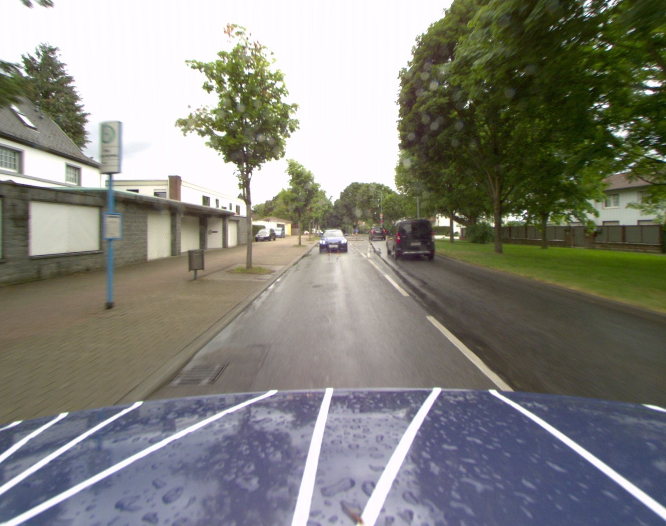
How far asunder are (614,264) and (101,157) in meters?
16.8

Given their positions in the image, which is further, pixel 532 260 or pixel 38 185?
pixel 38 185

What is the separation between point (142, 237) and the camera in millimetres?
12189

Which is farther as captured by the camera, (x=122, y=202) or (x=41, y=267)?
(x=122, y=202)

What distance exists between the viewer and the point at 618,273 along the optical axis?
33.4 feet

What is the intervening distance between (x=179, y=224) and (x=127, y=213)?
382cm

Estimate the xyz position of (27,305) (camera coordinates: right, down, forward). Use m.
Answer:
(-5.99, 0.81, 6.30)

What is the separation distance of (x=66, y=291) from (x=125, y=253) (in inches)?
155

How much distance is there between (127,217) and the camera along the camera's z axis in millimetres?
11181

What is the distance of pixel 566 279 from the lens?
28.5 feet

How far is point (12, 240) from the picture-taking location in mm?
7222

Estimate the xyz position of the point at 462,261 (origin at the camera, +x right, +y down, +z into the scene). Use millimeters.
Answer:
(4980, -74, 12399)

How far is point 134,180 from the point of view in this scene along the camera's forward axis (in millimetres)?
31861

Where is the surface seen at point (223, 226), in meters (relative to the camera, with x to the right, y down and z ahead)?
(-7.59, -2.54, 21.68)

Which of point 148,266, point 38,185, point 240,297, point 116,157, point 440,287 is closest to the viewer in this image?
point 116,157

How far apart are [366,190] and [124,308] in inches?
2458

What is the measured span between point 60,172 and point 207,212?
7635mm

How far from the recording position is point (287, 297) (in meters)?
7.96

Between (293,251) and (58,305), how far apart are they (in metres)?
15.9

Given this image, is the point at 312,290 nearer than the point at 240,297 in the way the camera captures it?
No

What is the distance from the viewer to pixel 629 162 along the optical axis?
1318 cm

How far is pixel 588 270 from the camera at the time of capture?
11.0m

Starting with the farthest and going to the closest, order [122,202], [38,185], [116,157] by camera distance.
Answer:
[38,185] > [122,202] > [116,157]
